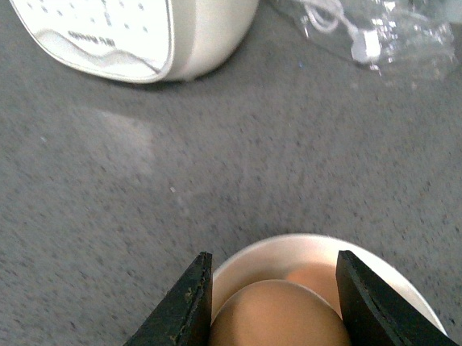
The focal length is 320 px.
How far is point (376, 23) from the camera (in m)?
0.34
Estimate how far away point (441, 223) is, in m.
0.24
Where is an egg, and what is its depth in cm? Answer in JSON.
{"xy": [275, 331], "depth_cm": 7.8}
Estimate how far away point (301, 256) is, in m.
0.17
